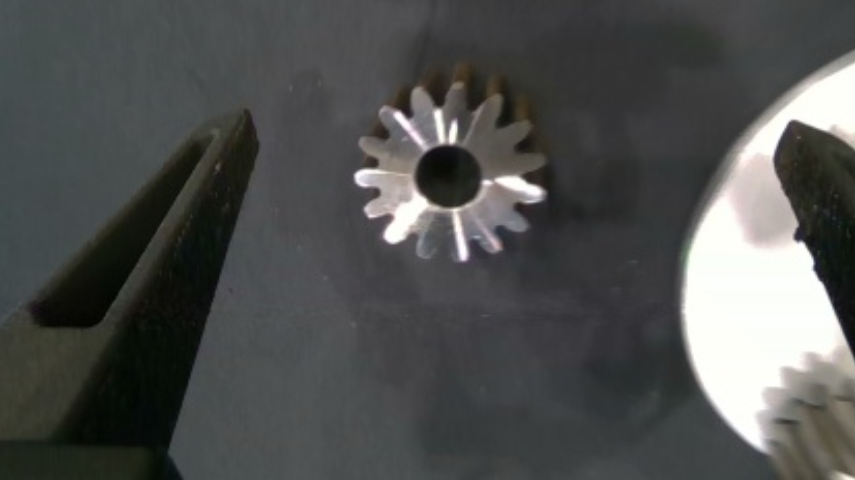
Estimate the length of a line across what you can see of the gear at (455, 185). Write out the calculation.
Physical size ≈ 4.0 cm
Edges: (425, 89), (472, 239)
Apparent size = √((472 − 425)² + (239 − 89)²) = 157 px
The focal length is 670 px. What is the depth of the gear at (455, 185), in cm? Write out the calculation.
Depth = focal length × physical size ÷ apparent size = 670 × 4.0 ÷ 157 = 17.1 cm
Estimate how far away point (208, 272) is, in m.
0.101
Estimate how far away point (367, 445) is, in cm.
21.0
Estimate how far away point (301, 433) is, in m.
0.209
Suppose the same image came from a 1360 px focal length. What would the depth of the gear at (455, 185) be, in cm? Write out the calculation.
Depth = focal length × physical size ÷ apparent size = 1360 × 4.0 ÷ 157 = 34.6 cm
